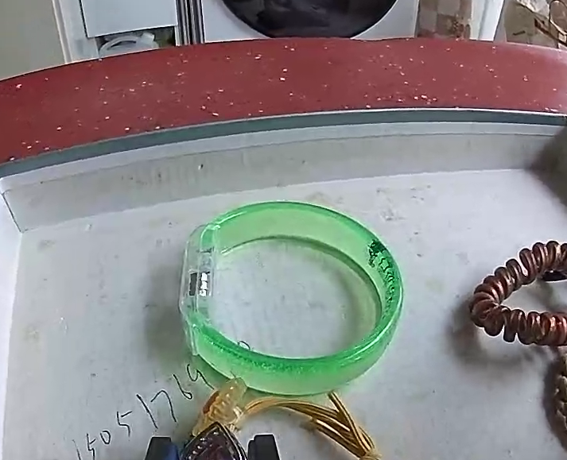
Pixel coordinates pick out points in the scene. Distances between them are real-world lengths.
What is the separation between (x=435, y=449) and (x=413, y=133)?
5.55 inches

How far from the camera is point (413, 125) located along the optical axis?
216 millimetres

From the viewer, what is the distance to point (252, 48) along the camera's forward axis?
0.355 metres

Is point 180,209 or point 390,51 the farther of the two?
point 390,51

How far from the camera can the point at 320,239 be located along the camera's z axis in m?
0.184

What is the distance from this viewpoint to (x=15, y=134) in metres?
0.262

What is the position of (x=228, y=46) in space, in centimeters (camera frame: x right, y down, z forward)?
(-3.7, -14.1, 35.5)

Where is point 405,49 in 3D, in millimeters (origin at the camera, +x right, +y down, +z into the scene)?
(102, -150, 376)

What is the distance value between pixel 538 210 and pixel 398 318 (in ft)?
0.404

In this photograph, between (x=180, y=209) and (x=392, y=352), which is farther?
(x=180, y=209)

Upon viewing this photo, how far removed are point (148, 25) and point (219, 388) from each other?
3.951 feet

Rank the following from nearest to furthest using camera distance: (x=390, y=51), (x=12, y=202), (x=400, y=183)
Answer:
(x=12, y=202) → (x=400, y=183) → (x=390, y=51)

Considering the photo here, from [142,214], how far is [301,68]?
0.592 feet

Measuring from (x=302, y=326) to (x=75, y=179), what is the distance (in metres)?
0.107

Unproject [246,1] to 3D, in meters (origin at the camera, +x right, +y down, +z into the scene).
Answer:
(-0.071, -0.569, 1.117)

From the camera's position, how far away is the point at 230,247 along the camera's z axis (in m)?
0.182

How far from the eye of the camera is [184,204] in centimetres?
20.4

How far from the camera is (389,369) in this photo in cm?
14.9

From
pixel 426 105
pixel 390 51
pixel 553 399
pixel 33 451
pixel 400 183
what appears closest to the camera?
pixel 33 451

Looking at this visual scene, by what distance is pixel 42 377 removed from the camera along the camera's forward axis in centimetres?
14.0

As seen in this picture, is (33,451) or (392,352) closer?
(33,451)

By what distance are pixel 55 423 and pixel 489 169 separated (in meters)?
0.231

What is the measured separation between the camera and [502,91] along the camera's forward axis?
33.5 centimetres
